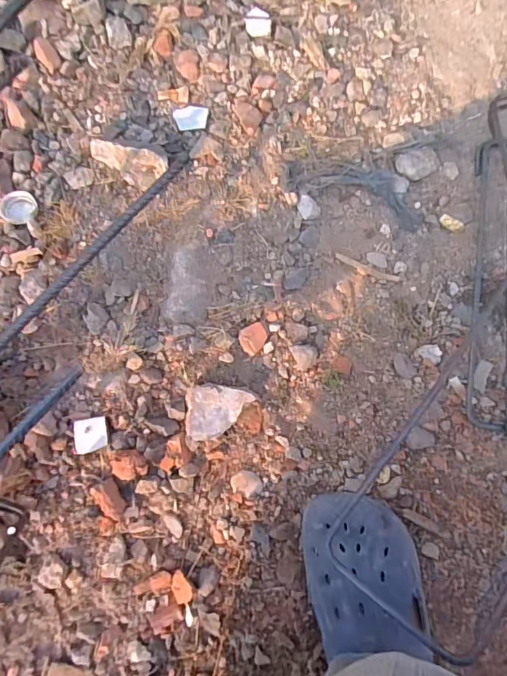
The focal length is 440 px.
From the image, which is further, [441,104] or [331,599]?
[441,104]

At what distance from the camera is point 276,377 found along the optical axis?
0.513 meters

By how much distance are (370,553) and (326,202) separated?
39.7cm

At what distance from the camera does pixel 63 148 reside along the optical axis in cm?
53.0

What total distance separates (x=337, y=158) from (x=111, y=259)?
300mm

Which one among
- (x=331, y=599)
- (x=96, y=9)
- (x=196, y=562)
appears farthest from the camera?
(x=96, y=9)

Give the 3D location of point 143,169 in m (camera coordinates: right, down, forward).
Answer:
(-0.127, -0.193, 0.500)

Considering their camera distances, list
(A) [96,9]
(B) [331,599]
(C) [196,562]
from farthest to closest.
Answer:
1. (A) [96,9]
2. (C) [196,562]
3. (B) [331,599]

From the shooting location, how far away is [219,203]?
1.748 ft

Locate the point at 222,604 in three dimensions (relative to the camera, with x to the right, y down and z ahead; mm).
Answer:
(-33, 284, 464)

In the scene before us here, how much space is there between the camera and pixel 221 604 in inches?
18.26

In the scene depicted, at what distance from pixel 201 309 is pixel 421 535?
1.149 ft

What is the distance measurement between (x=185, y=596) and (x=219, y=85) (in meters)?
0.597

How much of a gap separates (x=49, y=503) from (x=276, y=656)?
0.292 meters

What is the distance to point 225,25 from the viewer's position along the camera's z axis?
551 mm

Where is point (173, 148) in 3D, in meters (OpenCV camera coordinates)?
(-0.099, -0.233, 0.537)

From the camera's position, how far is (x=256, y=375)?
51.4 cm

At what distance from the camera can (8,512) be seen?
0.461 metres

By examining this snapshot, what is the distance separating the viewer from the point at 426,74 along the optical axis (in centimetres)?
56.5

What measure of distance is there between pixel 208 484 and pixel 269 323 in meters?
0.197

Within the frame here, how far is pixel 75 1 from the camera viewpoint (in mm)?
536

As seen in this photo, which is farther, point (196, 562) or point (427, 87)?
point (427, 87)

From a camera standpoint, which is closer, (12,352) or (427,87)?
(12,352)
